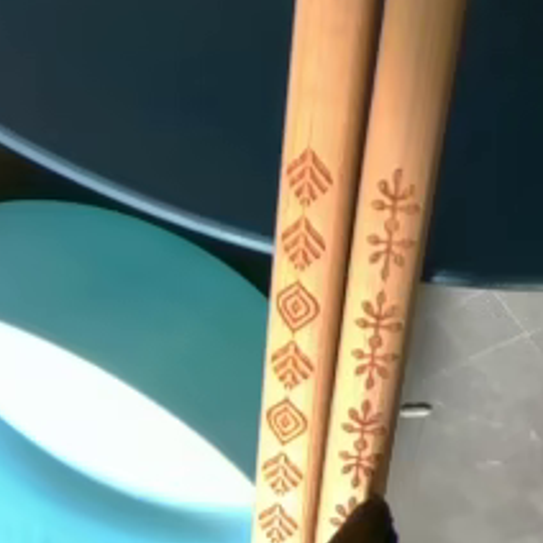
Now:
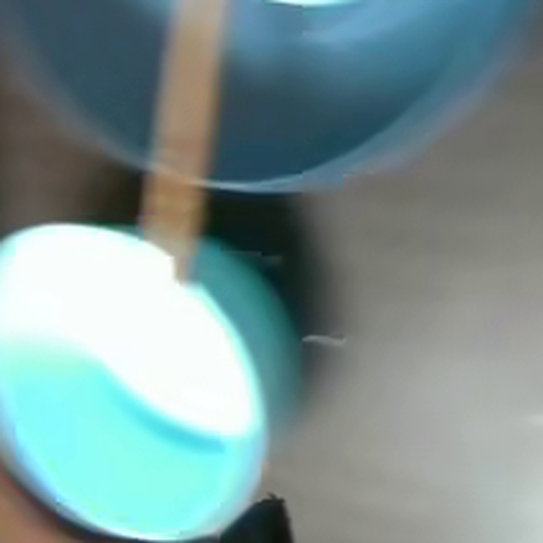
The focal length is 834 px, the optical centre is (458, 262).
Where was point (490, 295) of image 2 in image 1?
out of view
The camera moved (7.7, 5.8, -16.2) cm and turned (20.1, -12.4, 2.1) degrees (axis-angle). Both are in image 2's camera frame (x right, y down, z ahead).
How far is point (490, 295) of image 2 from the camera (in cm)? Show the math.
In image 1: out of view, so can't triangulate
Depth ≈ 28.4 cm
